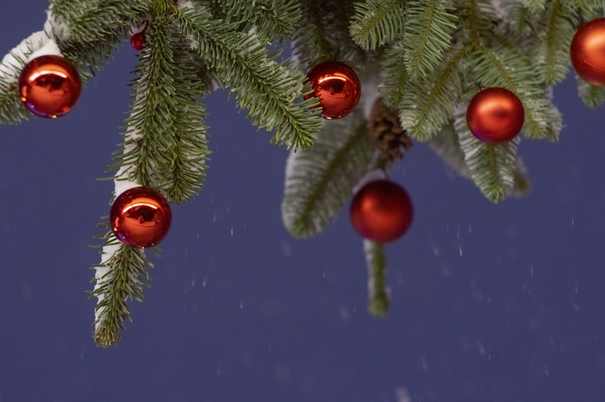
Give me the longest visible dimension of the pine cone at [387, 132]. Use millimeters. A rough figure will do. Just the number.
64
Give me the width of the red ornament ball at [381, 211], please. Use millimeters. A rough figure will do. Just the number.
65
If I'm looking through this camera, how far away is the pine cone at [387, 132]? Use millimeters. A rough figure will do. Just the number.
1035
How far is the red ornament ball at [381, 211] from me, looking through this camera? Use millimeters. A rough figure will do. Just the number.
1102
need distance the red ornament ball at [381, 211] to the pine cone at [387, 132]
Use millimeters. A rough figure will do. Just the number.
102
